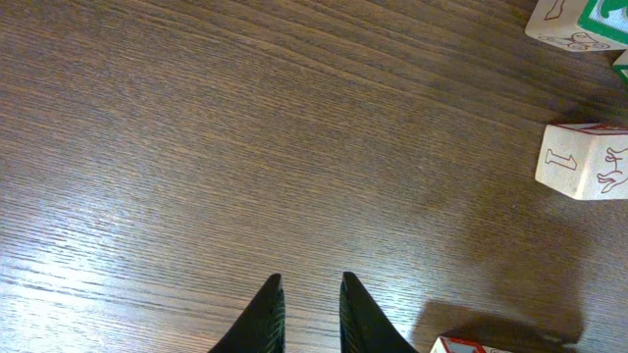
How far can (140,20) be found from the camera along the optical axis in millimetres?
144

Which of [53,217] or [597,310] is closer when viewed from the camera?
[53,217]

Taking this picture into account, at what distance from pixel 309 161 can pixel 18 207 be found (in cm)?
16.1

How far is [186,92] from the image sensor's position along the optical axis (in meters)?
0.155

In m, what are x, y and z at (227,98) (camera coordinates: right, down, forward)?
(-0.043, -0.039, 0.156)

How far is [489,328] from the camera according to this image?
20.8 centimetres

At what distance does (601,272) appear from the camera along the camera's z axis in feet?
0.641

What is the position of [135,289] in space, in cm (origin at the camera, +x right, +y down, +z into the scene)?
(-10.8, 6.8, 19.1)

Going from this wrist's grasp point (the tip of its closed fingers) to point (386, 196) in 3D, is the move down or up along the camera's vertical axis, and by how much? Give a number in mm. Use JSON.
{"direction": "up", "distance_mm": 23}

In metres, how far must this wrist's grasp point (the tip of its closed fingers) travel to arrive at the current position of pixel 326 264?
0.095

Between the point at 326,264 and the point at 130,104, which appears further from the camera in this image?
the point at 326,264

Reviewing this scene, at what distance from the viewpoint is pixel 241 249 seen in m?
0.184

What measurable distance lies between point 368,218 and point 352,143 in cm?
4.4

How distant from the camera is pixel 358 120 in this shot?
161mm

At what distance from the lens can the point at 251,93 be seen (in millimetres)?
156

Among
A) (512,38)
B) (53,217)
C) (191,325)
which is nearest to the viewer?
(512,38)

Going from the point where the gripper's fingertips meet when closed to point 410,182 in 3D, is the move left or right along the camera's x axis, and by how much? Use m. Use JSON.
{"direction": "right", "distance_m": 0.053}

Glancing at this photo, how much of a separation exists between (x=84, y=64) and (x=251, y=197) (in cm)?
10.2

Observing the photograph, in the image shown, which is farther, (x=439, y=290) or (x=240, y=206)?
(x=439, y=290)

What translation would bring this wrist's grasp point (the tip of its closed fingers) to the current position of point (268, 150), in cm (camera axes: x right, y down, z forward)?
(-2.3, -4.8, 7.0)

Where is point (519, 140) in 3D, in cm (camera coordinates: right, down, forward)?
(10.8, -1.9, 16.6)

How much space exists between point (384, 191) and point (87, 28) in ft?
0.536

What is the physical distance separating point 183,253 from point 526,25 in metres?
0.213

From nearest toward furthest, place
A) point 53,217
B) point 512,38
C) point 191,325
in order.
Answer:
point 512,38 < point 53,217 < point 191,325

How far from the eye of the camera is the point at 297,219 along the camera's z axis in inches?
7.02

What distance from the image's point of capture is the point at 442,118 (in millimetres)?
162

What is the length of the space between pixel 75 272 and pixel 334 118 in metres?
0.176
